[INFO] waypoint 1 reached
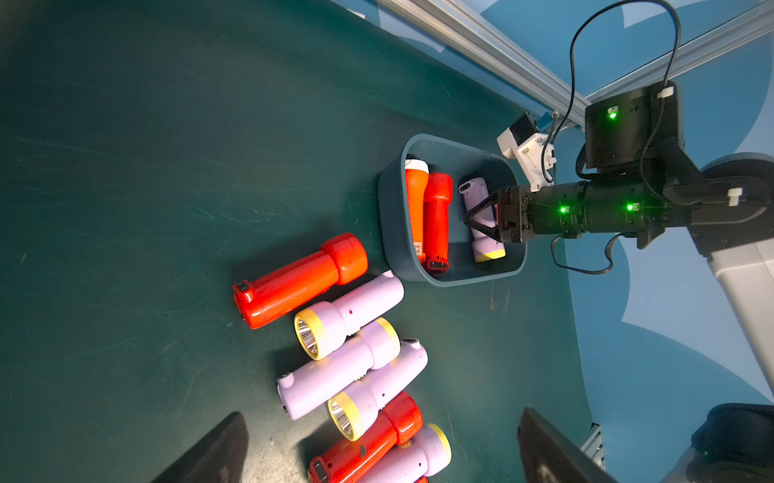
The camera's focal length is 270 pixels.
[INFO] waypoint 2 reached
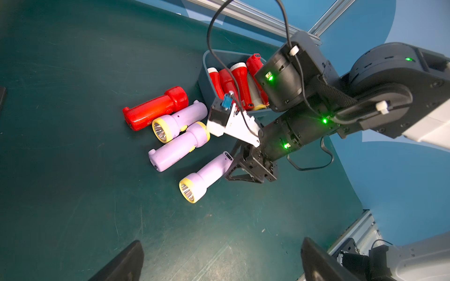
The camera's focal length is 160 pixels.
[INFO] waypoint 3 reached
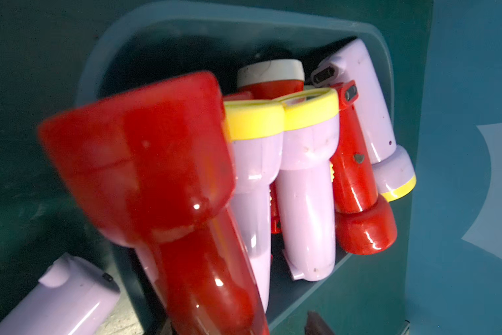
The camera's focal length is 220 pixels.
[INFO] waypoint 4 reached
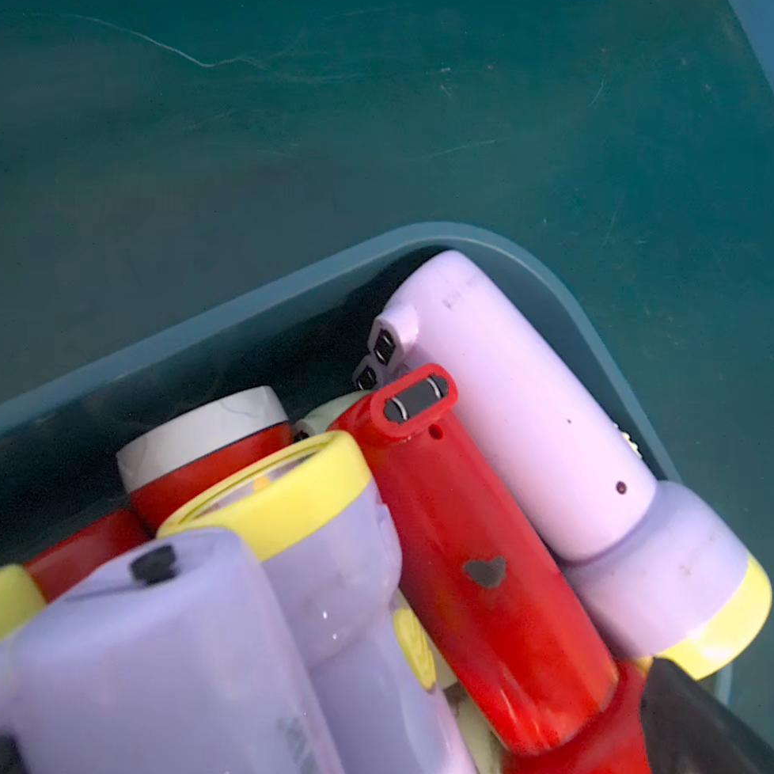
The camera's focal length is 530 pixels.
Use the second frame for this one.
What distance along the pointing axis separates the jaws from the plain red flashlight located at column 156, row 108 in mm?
231
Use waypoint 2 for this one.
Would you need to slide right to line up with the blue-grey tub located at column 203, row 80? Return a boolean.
false
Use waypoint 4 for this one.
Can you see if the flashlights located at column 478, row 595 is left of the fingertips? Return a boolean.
false
